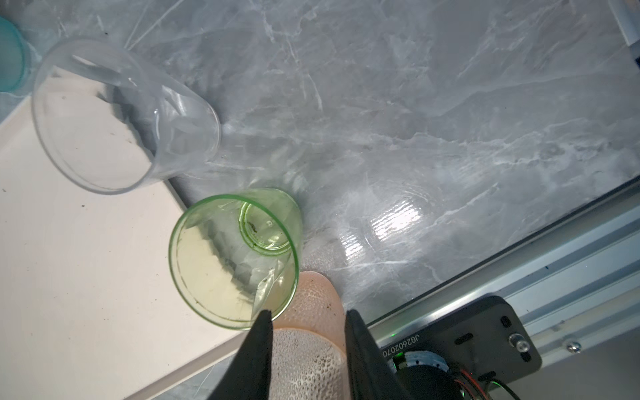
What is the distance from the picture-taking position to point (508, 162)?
0.170 metres

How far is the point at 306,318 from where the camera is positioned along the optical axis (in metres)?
0.130

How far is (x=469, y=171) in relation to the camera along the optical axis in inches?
6.84

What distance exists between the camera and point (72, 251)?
0.728 feet

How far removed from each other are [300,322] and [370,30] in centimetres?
19.0

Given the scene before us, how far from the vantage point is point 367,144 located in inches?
7.02

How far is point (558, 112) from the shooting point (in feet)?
0.528

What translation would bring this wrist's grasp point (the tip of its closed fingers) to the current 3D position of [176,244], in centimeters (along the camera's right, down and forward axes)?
(-7.7, -2.3, 3.5)

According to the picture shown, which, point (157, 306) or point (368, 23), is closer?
point (368, 23)

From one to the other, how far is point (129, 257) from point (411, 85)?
287 mm

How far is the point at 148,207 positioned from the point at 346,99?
0.639 feet

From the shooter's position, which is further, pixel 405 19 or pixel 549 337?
pixel 549 337

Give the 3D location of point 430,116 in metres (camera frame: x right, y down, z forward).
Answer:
(0.089, -0.055, 0.170)

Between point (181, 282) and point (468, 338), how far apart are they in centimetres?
23.1

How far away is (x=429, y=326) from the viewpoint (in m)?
0.195

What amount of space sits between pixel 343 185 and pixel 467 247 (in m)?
0.113

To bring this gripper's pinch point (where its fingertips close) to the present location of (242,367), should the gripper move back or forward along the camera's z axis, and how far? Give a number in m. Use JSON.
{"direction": "back", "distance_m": 0.029}

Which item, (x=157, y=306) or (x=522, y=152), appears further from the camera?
(x=157, y=306)

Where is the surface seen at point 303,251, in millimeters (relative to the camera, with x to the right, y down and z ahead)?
(-8, 49, 200)

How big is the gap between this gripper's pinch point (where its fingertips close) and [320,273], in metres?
0.109

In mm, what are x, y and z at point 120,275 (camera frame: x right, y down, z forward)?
(-189, 76, 221)

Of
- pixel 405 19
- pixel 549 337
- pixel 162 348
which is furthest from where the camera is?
pixel 162 348

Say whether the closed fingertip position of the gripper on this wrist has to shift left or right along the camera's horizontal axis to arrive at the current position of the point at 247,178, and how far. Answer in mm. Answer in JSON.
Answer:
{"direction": "left", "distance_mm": 55}

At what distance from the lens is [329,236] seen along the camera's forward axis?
0.195 m

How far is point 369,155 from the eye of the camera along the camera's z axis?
180 mm

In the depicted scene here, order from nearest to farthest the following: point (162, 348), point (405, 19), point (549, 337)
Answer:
1. point (405, 19)
2. point (549, 337)
3. point (162, 348)

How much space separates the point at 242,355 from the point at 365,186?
0.464 ft
